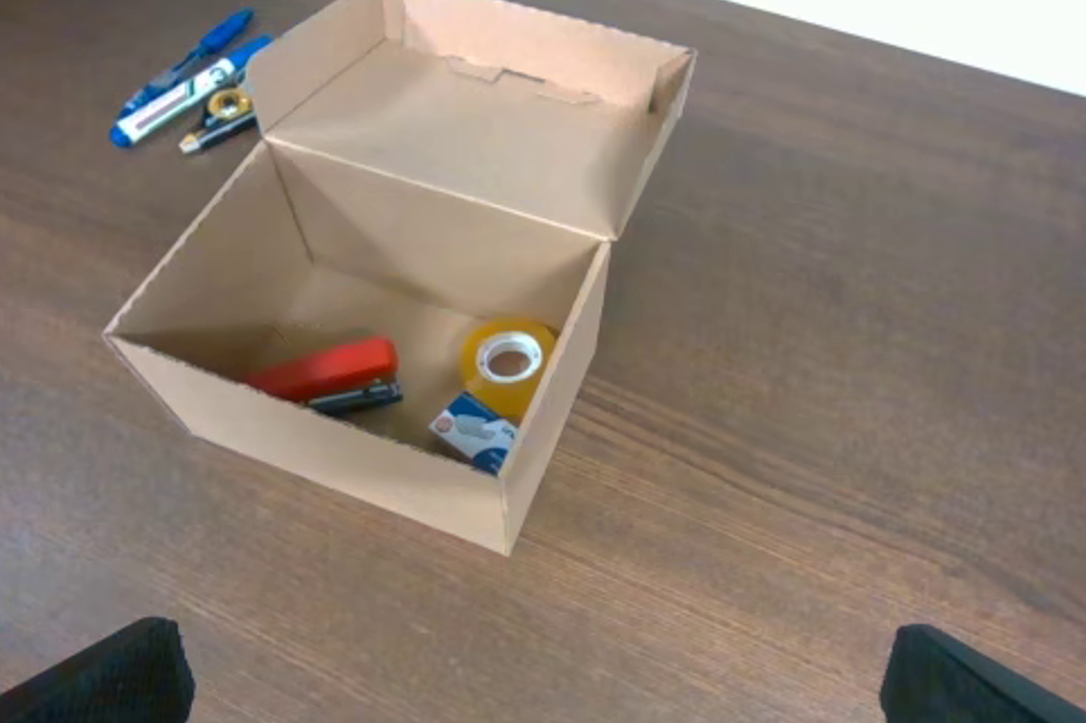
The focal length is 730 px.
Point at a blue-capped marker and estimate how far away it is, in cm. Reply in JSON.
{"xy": [167, 106], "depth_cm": 51.6}
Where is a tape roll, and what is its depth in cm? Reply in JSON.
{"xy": [508, 347], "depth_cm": 41.9}
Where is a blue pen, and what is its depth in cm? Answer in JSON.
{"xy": [212, 43], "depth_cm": 55.4}
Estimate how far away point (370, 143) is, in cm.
38.5
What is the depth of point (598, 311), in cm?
38.4
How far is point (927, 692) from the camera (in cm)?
8.5
